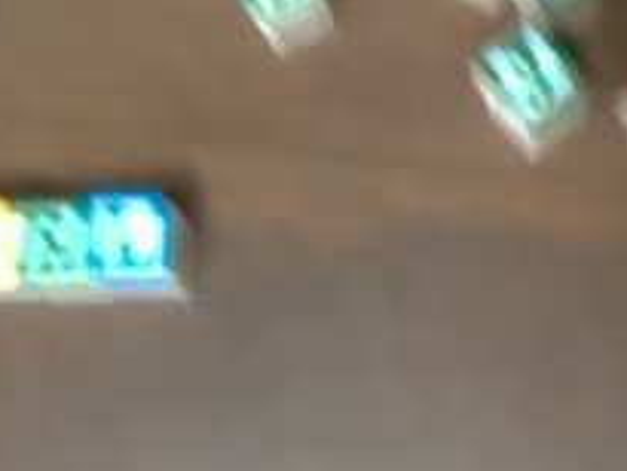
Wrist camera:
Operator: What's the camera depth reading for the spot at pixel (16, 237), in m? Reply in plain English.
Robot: Around 0.405 meters.
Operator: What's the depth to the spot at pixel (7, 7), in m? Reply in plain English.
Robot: About 0.463 meters.
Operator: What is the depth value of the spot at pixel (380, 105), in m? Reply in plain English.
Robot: Roughly 0.421 meters from the viewpoint.
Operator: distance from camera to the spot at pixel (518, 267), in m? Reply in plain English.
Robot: It's roughly 0.395 meters from the lens.
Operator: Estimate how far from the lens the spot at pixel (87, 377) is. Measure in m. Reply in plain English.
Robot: Somewhere near 0.420 meters.
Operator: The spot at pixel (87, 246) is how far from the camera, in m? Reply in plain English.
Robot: I'd estimate 0.398 meters.
